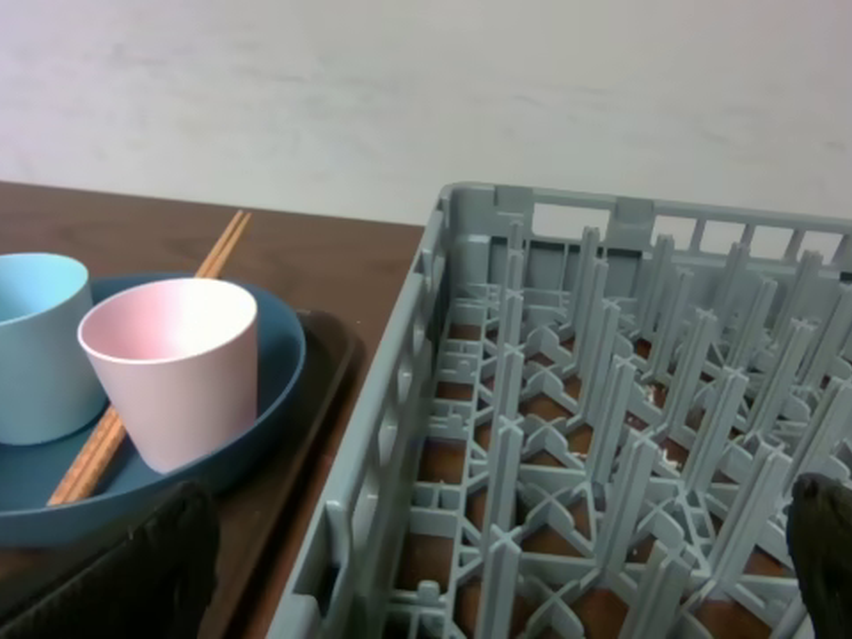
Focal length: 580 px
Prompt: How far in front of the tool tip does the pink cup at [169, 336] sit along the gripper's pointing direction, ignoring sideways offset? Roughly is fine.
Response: About 20 cm along the axis.

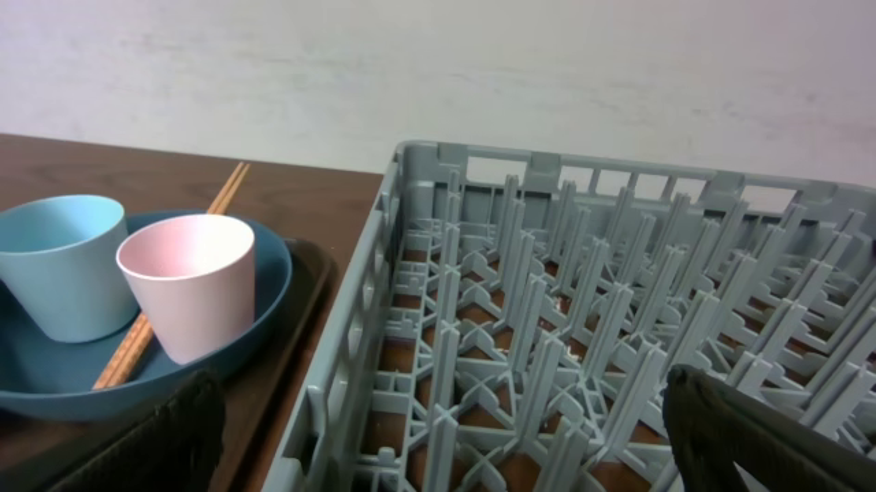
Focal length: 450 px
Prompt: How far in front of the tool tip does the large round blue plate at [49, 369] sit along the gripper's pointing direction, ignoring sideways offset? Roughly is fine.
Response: About 15 cm along the axis.

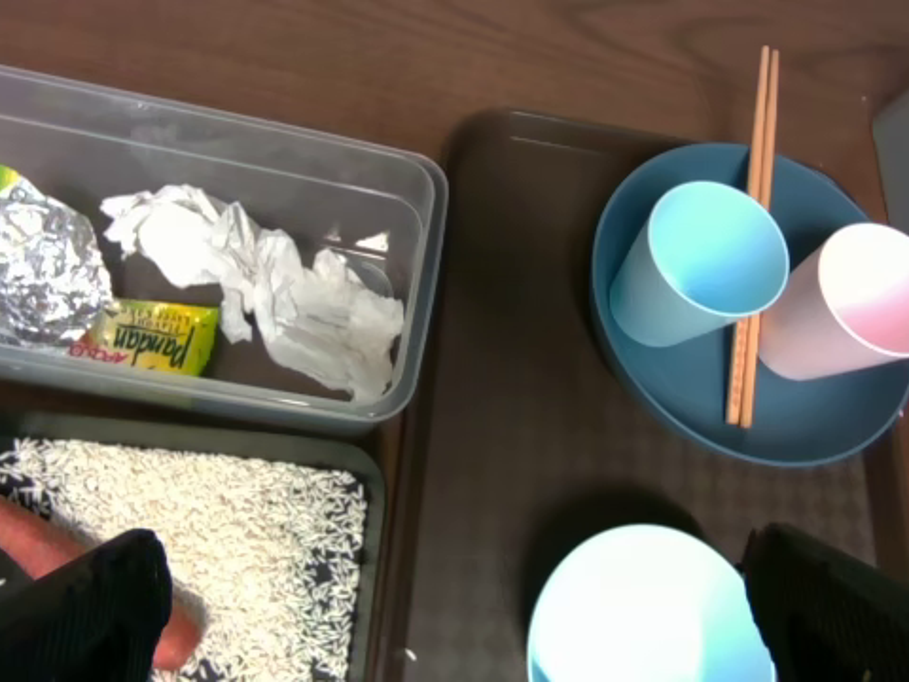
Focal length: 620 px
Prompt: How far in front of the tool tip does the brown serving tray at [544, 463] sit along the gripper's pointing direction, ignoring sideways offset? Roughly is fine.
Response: About 22 cm along the axis.

